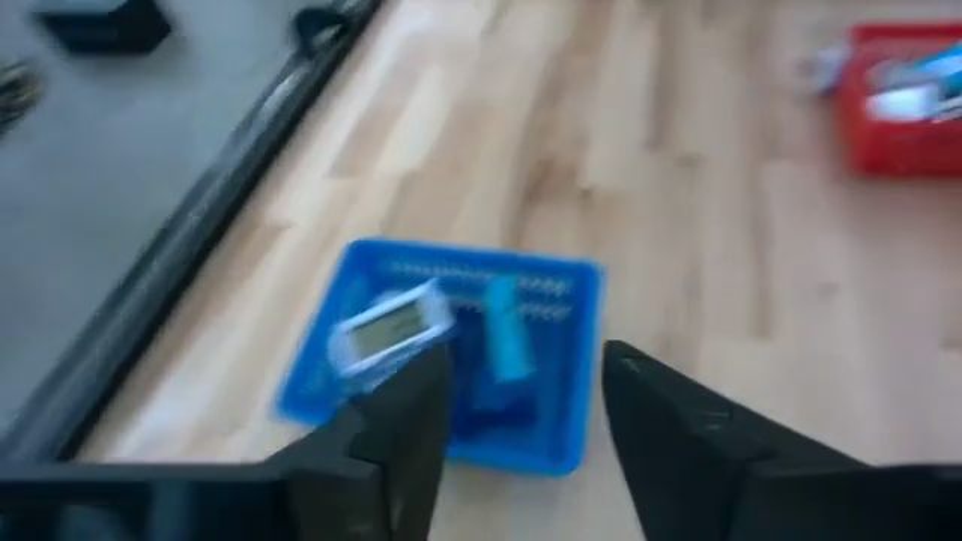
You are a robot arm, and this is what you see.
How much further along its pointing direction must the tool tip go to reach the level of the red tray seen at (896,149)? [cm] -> 23.5 centimetres
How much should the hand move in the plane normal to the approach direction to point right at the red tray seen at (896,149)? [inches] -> 10.4 inches to the right, 1.0 inches up
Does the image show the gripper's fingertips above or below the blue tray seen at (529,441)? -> above
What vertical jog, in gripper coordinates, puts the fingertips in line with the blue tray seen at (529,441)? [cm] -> 12.4 centimetres down
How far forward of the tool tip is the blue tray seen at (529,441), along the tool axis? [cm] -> 12.7 centimetres
